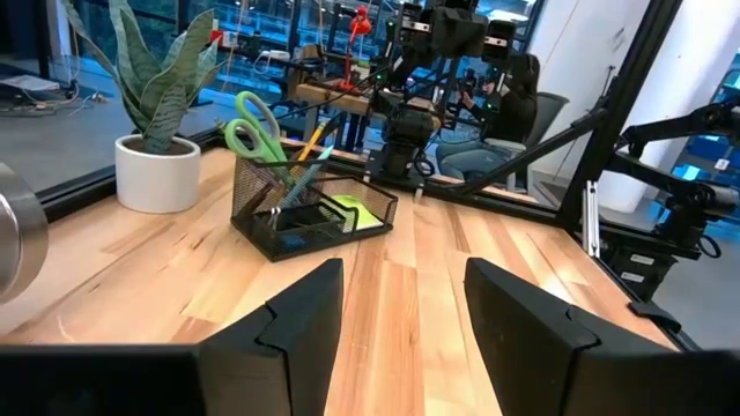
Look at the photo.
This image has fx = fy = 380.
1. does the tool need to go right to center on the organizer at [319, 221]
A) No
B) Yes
A
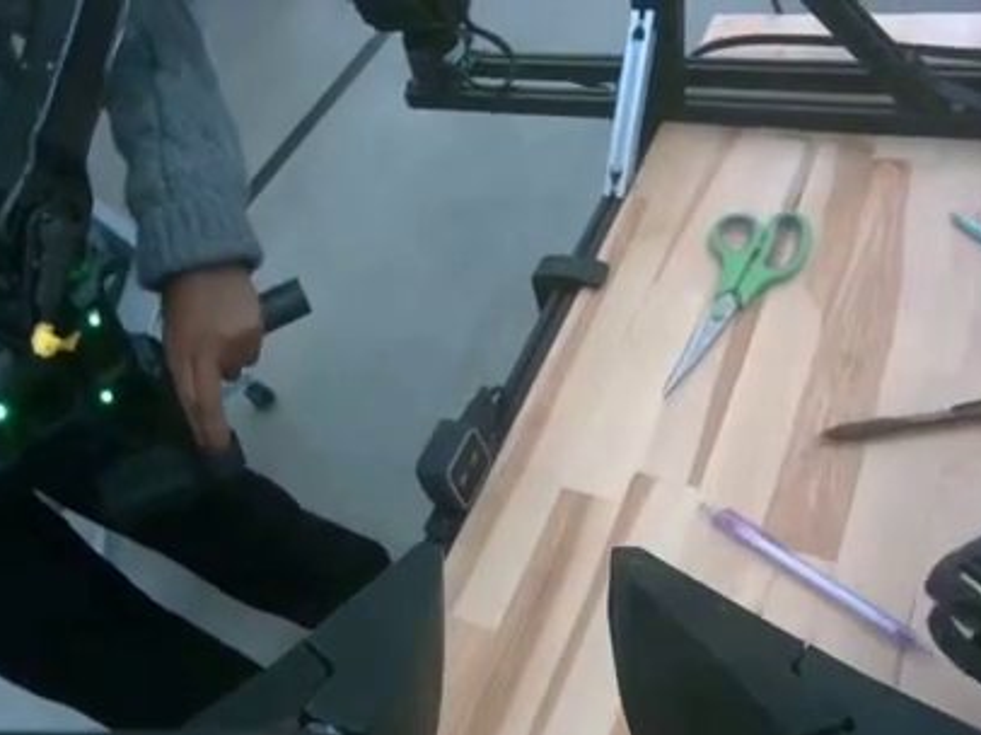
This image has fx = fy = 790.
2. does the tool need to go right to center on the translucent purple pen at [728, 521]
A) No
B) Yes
B
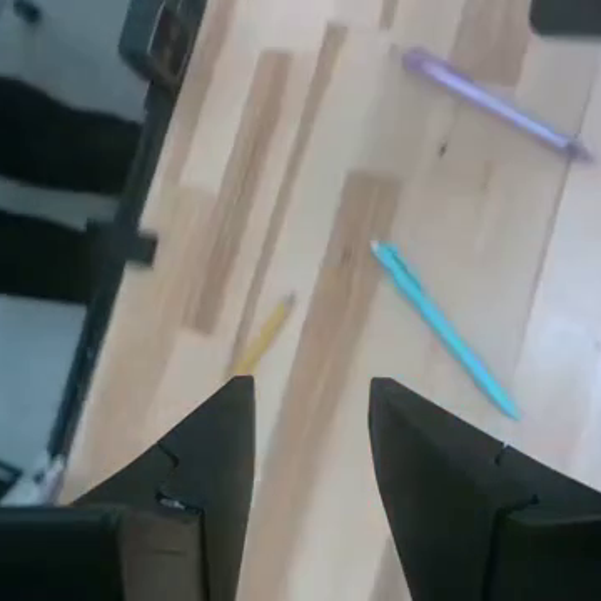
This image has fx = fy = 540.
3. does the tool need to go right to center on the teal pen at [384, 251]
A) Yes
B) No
A
